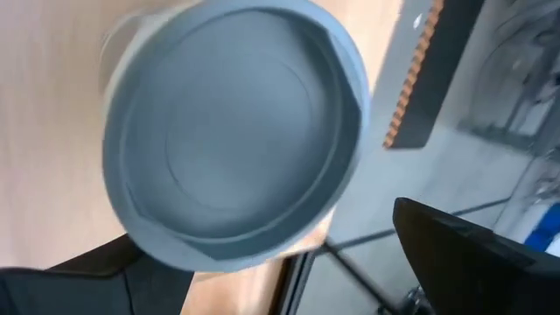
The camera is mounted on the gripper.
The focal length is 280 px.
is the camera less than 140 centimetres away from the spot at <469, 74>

no

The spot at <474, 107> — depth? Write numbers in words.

two hundred two centimetres

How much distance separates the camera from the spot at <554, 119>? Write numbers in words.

one hundred seventy-one centimetres

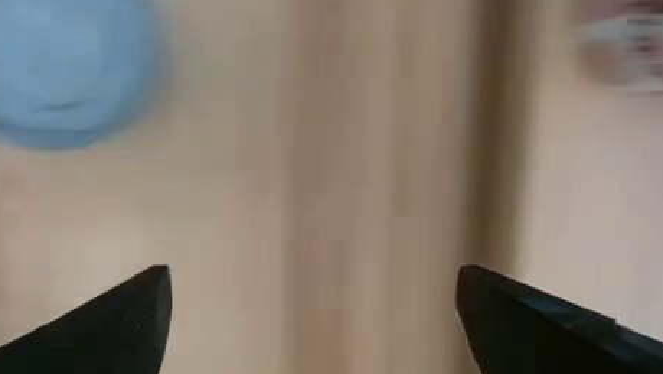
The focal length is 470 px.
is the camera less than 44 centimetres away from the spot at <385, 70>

yes

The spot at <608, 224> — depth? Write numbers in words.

nineteen centimetres

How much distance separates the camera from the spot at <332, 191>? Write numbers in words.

twenty centimetres

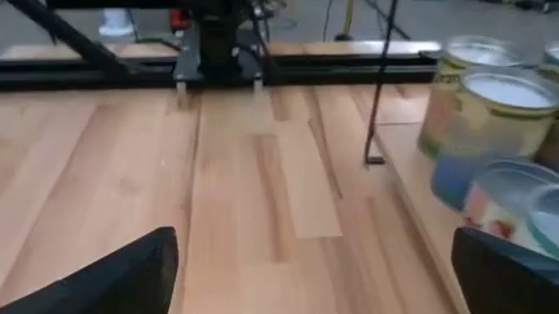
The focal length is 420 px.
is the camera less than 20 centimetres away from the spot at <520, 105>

no

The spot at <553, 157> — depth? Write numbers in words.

thirty-two centimetres

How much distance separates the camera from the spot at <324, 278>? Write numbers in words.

thirty-three centimetres

